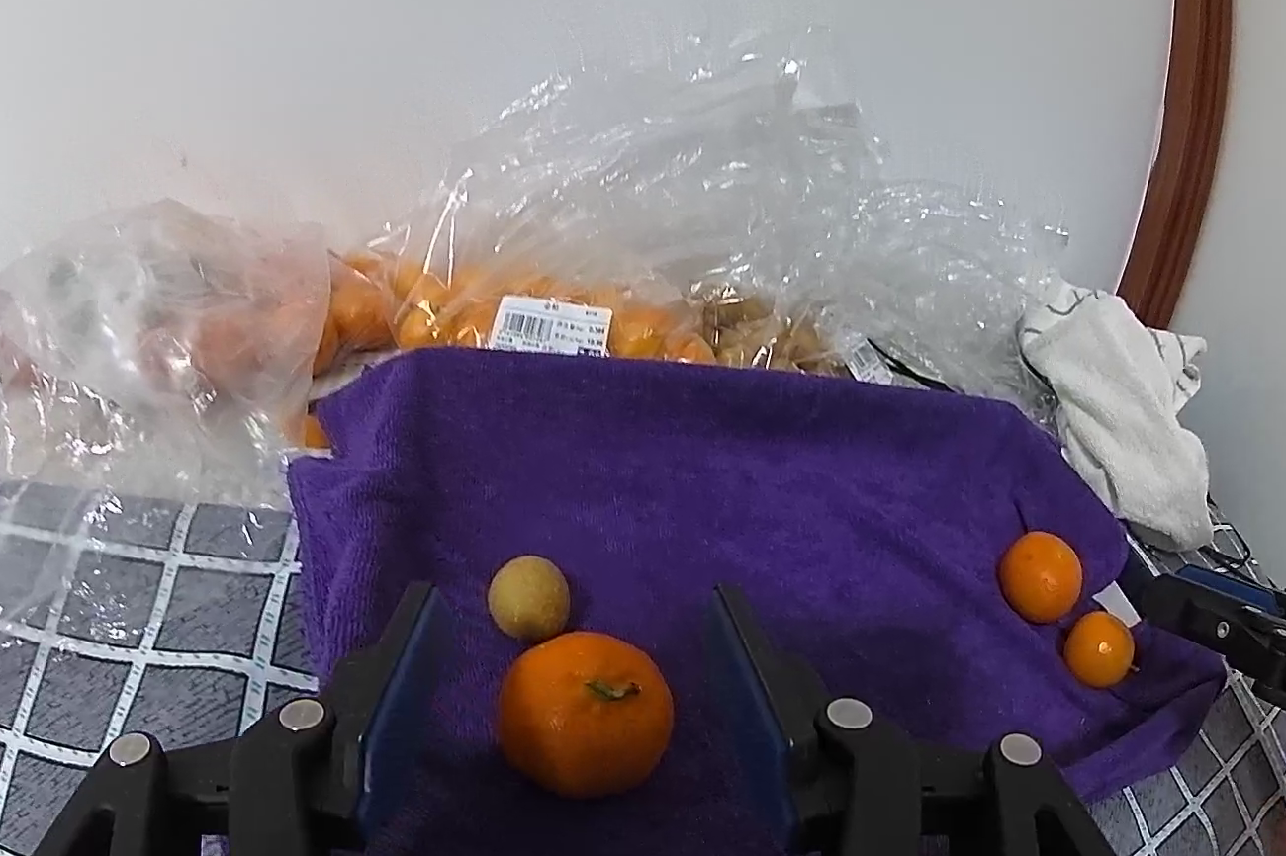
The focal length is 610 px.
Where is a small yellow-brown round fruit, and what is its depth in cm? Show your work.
Pixel: (526, 596)
Opposite edges: (488, 599), (569, 599)
Apparent size = 569 - 488 = 81 px
Actual size ≈ 2.3 cm
Distance from the camera = focal length * actual size / apparent size = 610 * 2.3 / 81 = 17.3 cm
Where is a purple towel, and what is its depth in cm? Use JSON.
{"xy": [862, 512], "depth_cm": 23.8}
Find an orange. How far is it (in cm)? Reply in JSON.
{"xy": [582, 708], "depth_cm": 12.3}
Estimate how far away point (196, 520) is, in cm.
18.6
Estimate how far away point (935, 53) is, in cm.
31.9
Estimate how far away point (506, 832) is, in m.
0.122
